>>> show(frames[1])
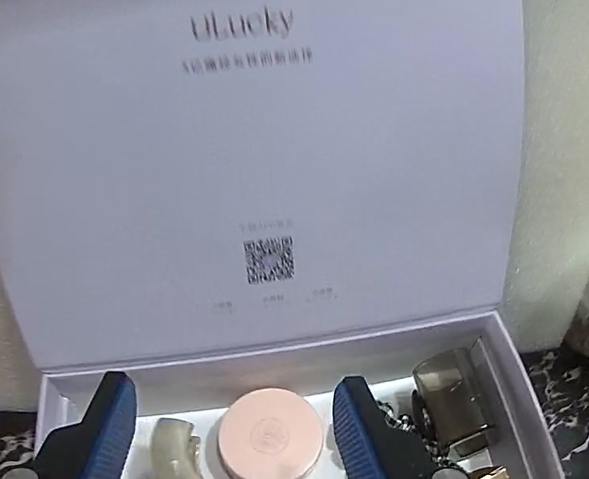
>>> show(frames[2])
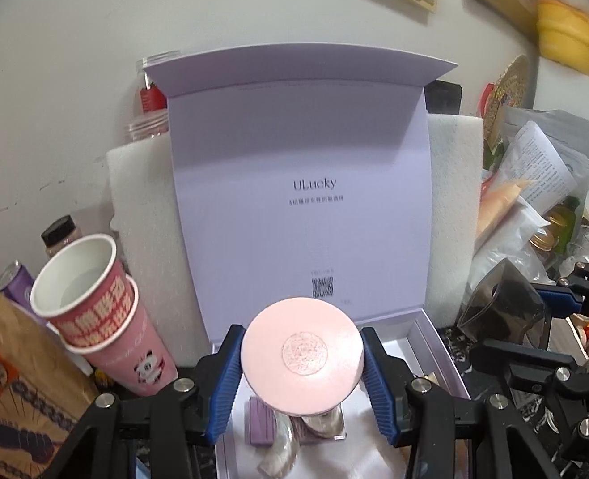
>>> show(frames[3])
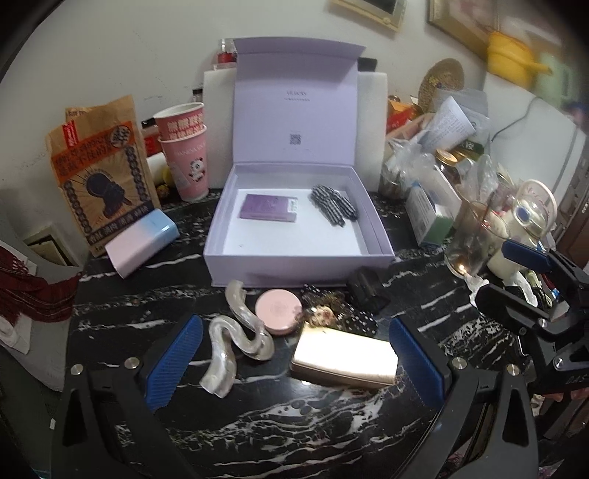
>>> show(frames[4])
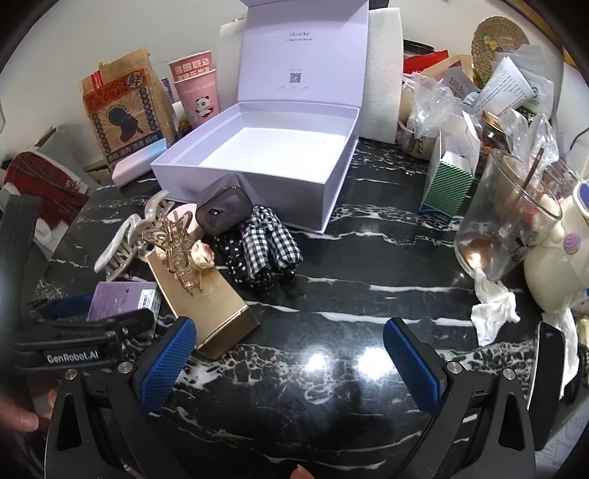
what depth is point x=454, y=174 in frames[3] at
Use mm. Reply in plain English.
The depth of point x=454, y=174 in frames[3] is 409 millimeters.
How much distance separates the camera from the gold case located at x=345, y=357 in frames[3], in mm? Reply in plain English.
The estimated depth of the gold case located at x=345, y=357 in frames[3] from the camera is 189 millimeters.
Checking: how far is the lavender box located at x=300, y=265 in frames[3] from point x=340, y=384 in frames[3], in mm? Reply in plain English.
The direct distance between the lavender box located at x=300, y=265 in frames[3] and point x=340, y=384 in frames[3] works out to 140 millimeters.
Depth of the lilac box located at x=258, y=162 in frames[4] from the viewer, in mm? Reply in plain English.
The z-distance from the camera to the lilac box located at x=258, y=162 in frames[4] is 301 millimeters.
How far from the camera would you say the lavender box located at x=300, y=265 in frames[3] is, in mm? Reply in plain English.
The z-distance from the camera to the lavender box located at x=300, y=265 in frames[3] is 255 millimeters.
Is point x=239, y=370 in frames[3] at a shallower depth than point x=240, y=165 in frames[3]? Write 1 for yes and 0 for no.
1
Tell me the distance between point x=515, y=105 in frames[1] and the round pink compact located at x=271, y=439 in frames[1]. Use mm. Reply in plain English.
In the real scene, point x=515, y=105 in frames[1] and the round pink compact located at x=271, y=439 in frames[1] are separated by 184 millimeters, point to point.
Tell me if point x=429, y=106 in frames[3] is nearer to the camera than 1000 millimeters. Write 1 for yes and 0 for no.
1
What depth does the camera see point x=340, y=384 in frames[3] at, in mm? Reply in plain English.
The z-distance from the camera to point x=340, y=384 in frames[3] is 203 millimeters.
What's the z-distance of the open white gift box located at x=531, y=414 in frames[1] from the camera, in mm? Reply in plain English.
The open white gift box located at x=531, y=414 in frames[1] is at a depth of 199 millimeters.
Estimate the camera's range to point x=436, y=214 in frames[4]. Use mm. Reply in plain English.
Seen from the camera, point x=436, y=214 in frames[4] lies at a depth of 218 millimeters.
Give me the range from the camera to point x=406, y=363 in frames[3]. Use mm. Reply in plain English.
Measured from the camera, point x=406, y=363 in frames[3] is 84 millimeters away.
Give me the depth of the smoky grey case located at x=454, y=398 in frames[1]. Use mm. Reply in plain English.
The distance between the lens and the smoky grey case located at x=454, y=398 in frames[1] is 213 millimeters.
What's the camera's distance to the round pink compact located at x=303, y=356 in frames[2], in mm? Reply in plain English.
From where the picture was taken, the round pink compact located at x=303, y=356 in frames[2] is about 100 millimeters away.
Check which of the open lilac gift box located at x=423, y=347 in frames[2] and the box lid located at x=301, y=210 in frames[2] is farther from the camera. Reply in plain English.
Depth comparison of the open lilac gift box located at x=423, y=347 in frames[2] and the box lid located at x=301, y=210 in frames[2]: the farther is the open lilac gift box.
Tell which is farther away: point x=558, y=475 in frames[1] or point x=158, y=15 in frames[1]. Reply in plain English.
Out of point x=558, y=475 in frames[1] and point x=158, y=15 in frames[1], the one further from the camera is point x=558, y=475 in frames[1].
